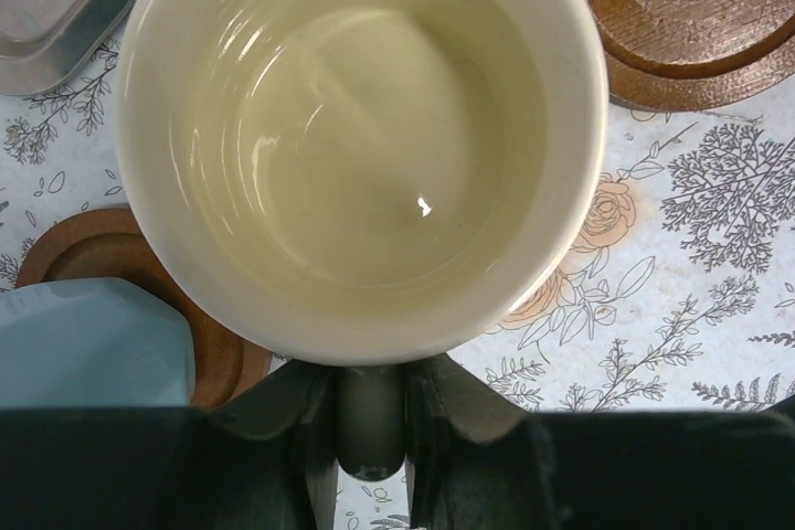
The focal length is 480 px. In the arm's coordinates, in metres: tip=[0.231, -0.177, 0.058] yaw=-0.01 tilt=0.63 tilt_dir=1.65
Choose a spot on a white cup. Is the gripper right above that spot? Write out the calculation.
White cup: pixel (342, 314)
Spot straight below the gripper: (378, 329)
Error right in the image ≈ -0.004 m
Error up in the image ≈ 0.021 m
Image right, in the arm's axes = (cos(yaw), sin(yaw)) = (cos(-0.01), sin(-0.01)) = (1.000, -0.010)
Image up, in the arm's axes = (-sin(yaw), cos(yaw)) = (0.010, 1.000)
Move = error right × image right + error up × image up = -0.004 × (1.000, -0.010) + 0.021 × (0.010, 1.000) = (-0.004, 0.021) m
New position = tip + move = (0.231, -0.177) + (-0.004, 0.021) = (0.227, -0.156) m
Distance to move = √((-0.004)² + 0.021²) = 0.021 m
Lined up (within 0.02 m)? 0.021 ≥ 0.02, so no
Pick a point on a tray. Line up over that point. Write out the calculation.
Tray: pixel (13, 44)
Spot straight below the gripper: (378, 329)
Error right in the image ≈ -0.139 m
Error up in the image ≈ 0.094 m
Image right, in the arm's axes = (cos(yaw), sin(yaw)) = (cos(-0.01), sin(-0.01)) = (1.000, -0.010)
Image up, in the arm's axes = (-sin(yaw), cos(yaw)) = (0.010, 1.000)
Move = error right × image right + error up × image up = -0.139 × (1.000, -0.010) + 0.094 × (0.010, 1.000) = (-0.138, 0.095) m
New position = tip + move = (0.231, -0.177) + (-0.138, 0.095) = (0.093, -0.082) m
Distance to move = √((-0.138)² + 0.095²) = 0.168 m
Lined up to begin with (within 0.02 m)? 0.168 ≥ 0.02, so no
